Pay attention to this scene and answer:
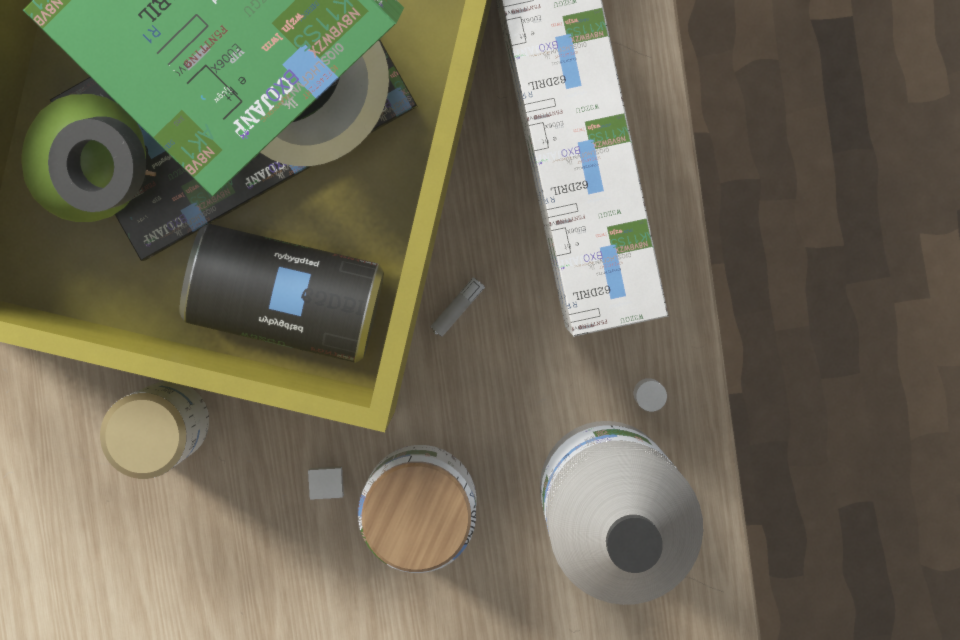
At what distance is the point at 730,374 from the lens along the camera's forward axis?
241.4 cm

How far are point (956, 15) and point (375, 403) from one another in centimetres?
113.6

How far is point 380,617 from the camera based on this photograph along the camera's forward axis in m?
1.63

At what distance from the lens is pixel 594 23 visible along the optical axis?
4.813 feet

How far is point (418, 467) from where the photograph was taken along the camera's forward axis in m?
1.52

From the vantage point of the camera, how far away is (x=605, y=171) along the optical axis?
1470 mm

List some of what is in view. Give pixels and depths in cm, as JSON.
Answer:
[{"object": "can", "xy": [281, 292], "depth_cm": 155.8}, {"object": "jar", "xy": [418, 509], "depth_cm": 152.5}]

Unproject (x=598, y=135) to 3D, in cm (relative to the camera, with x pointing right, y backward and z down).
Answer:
(7.1, -146.9, -11.1)

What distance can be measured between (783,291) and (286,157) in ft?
3.18

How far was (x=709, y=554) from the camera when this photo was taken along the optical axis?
163.2cm

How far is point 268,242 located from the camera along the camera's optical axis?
157.7 cm

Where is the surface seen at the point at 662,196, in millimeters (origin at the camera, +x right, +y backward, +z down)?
(121, -1624, -82)

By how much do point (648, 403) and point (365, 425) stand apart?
0.23 m

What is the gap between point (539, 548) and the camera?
5.355 feet

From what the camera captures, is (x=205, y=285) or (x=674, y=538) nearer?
(x=674, y=538)

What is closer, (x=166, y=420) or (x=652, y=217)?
(x=166, y=420)

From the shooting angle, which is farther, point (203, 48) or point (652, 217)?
point (652, 217)

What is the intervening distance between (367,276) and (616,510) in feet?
0.97
